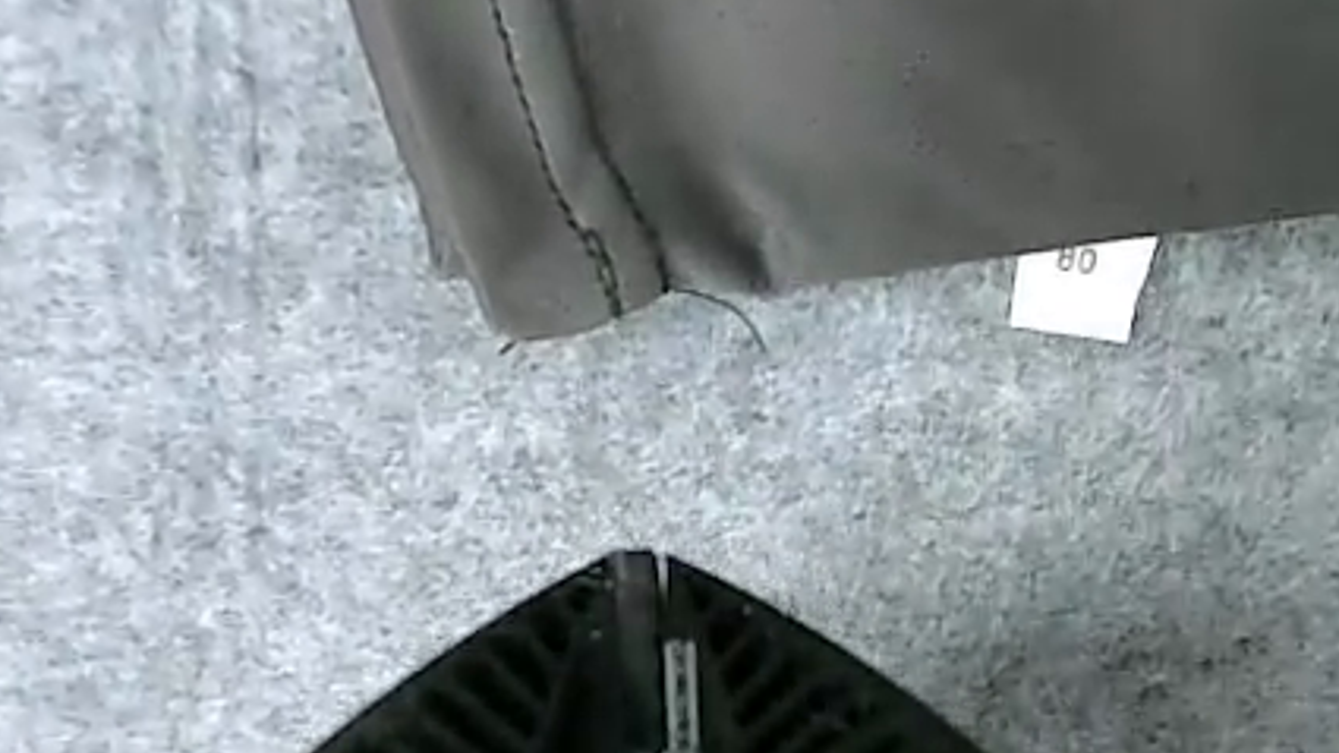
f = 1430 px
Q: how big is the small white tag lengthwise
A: It's 0.6 in long.
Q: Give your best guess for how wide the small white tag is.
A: Maybe 0.4 in.
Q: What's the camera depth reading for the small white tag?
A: Approximately 7.1 in.
